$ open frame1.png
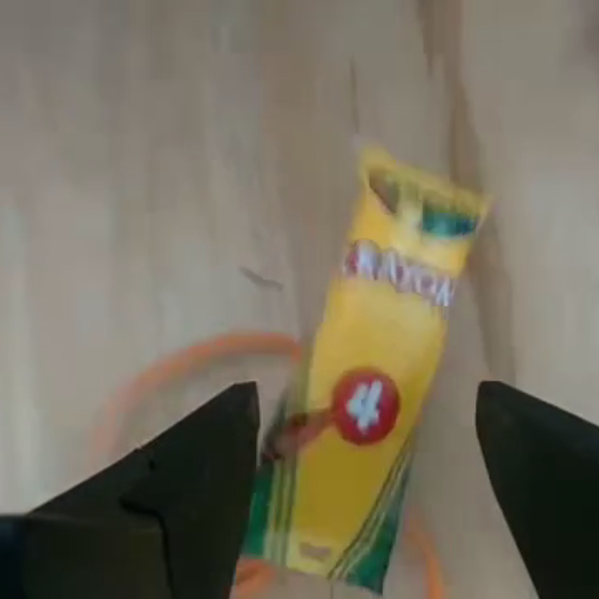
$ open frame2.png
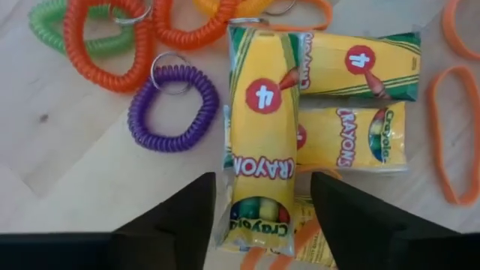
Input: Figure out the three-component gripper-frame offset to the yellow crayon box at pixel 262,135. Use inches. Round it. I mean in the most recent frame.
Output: Left: 0 in / up: 1 in / back: 0 in.
